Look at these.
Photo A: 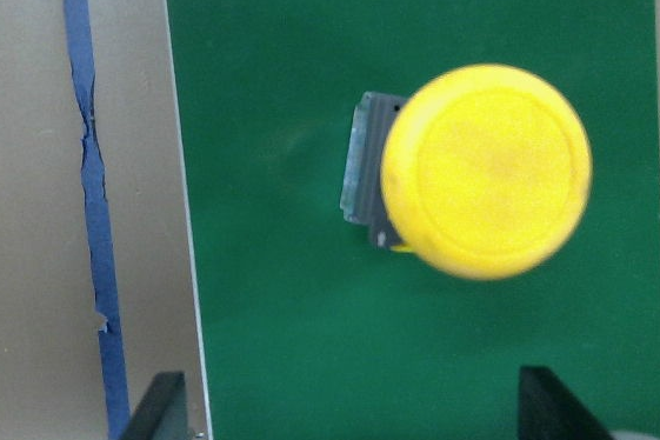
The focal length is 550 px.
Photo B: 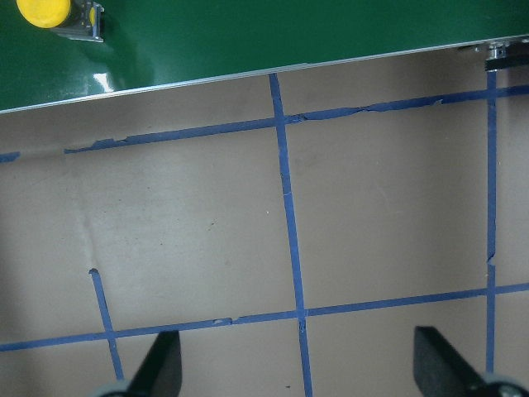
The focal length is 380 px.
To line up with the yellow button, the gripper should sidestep left.
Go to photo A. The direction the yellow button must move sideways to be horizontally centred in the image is left.
